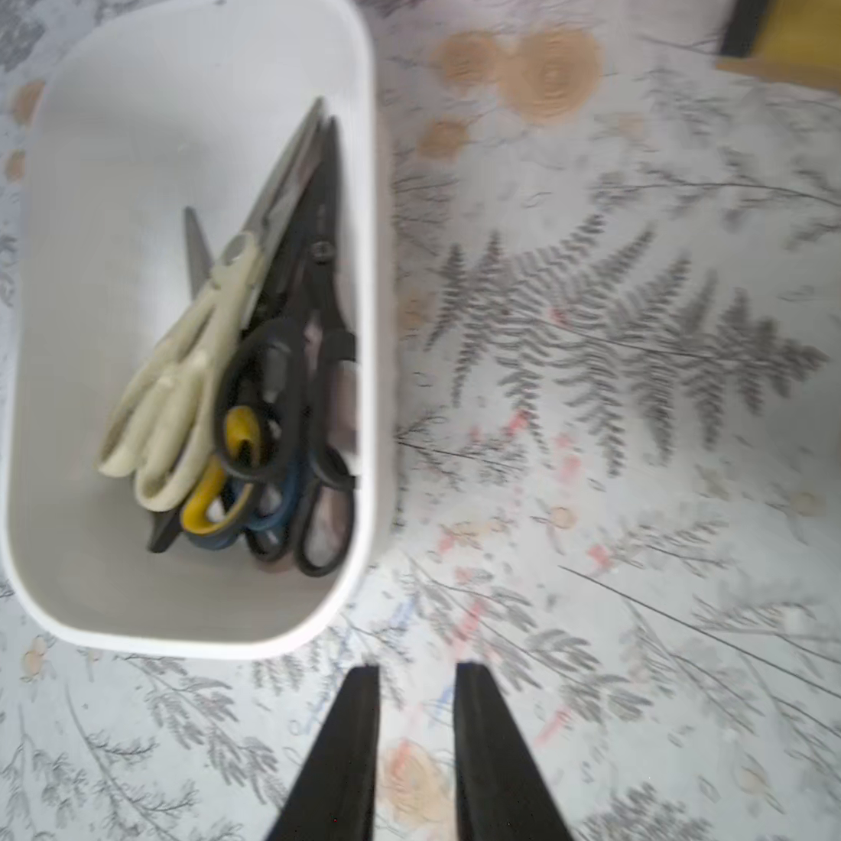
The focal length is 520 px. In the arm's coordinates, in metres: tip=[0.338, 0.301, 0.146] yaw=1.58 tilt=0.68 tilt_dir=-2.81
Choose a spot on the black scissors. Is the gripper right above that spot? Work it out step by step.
Black scissors: at (303, 274)
Spot straight below the gripper: (495, 583)
Error right in the picture ~ -0.083 m
Error up in the picture ~ 0.128 m
Picture right, in the arm's axes = (cos(yaw), sin(yaw)) = (cos(1.58), sin(1.58)) = (-0.009, 1.000)
Picture up, in the arm's axes = (-sin(yaw), cos(yaw)) = (-1.000, -0.009)
Move = error right * picture right + error up * picture up = -0.083 * (-0.009, 1.000) + 0.128 * (-1.000, -0.009) = (-0.127, -0.084) m
New position = tip + move = (0.338, 0.301) + (-0.127, -0.084) = (0.211, 0.217) m
Distance to move = sqrt((-0.127)**2 + (-0.084)**2) = 0.152 m
Lined up (within 0.02 m)? 0.152 >= 0.02, so no
